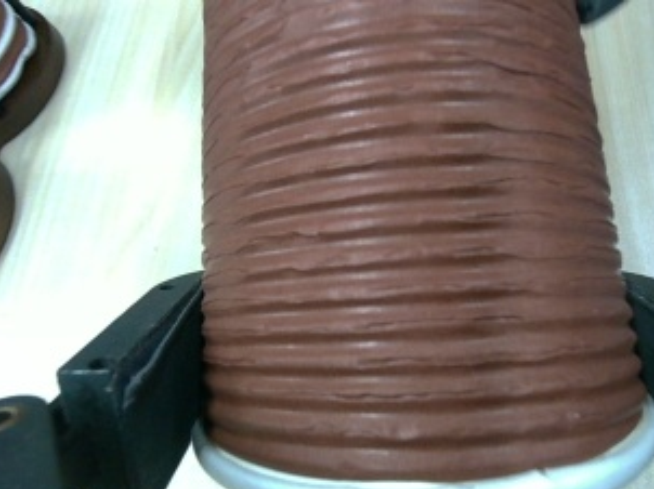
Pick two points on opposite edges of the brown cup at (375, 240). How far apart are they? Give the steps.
True size ≈ 6.6 cm
Edge pixels: (204, 240), (613, 240)
Size in the image = 613 - 204 = 409 px
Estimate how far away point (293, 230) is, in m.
0.064
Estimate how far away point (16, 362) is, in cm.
21.6
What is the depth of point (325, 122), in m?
0.064
